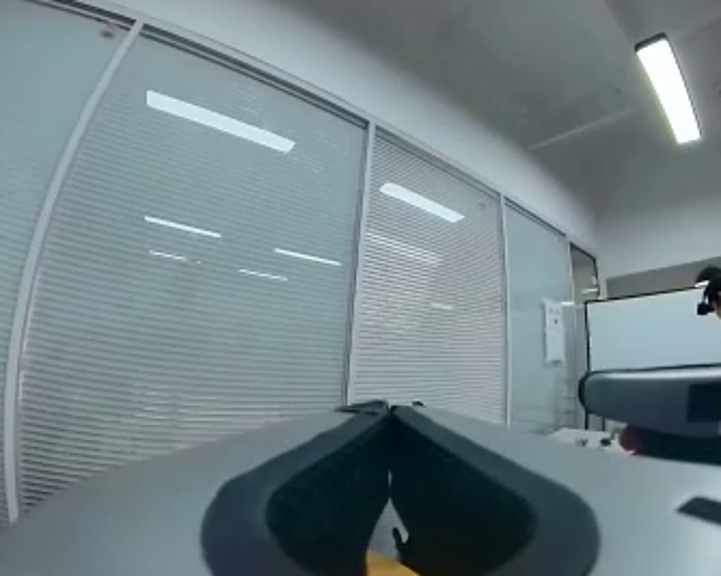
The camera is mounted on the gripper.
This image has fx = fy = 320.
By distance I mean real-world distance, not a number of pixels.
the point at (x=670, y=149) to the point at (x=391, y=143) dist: 11.1 feet
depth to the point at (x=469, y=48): 6.5 feet
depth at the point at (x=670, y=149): 7.9 feet
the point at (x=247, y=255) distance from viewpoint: 3.5 feet
